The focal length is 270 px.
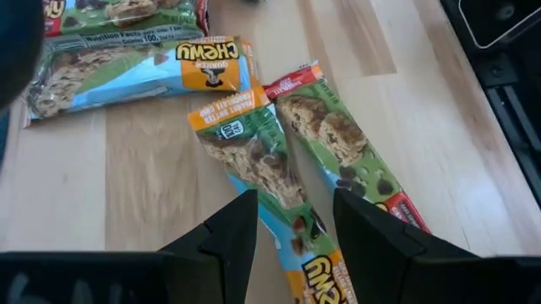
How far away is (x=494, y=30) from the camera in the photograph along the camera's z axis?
16.5cm

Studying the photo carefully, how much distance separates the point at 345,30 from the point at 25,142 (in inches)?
7.87

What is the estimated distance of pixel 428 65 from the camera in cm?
18.3

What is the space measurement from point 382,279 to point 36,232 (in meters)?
0.150

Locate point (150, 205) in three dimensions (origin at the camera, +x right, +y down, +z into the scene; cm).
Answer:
(-6.1, 2.5, 13.6)

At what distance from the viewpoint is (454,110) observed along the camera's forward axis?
17.3cm

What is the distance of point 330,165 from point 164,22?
12.1 centimetres

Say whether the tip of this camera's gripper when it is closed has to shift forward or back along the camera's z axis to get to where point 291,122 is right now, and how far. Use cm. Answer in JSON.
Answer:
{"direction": "forward", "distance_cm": 3.4}

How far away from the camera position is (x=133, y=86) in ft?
0.456

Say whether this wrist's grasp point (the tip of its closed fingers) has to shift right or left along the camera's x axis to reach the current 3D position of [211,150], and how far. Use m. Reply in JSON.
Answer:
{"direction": "left", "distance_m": 0.039}

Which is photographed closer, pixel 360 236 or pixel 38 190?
pixel 360 236

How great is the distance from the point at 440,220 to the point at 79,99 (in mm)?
200

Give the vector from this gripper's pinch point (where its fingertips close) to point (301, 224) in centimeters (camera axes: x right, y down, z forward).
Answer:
(0.2, 1.1, 0.7)

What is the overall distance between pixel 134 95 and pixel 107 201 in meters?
0.056

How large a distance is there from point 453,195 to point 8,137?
9.55 inches

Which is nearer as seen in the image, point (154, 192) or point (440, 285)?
point (440, 285)

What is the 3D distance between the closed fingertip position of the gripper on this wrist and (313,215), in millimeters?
15

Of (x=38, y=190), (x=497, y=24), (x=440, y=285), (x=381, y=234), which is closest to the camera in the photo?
(x=440, y=285)

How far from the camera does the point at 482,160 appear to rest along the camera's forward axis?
0.163 meters

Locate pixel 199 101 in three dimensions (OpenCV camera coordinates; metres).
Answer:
(-0.042, -0.031, 0.158)

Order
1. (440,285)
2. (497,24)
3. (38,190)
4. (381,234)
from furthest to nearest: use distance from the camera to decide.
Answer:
(497,24)
(38,190)
(381,234)
(440,285)

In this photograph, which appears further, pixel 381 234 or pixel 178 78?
pixel 178 78

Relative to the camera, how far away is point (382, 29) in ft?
0.624

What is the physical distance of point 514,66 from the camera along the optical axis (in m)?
0.177

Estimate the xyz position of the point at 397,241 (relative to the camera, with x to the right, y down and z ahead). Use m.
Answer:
(0.029, 0.020, 0.064)

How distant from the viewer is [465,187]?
156mm

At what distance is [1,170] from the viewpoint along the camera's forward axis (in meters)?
0.135
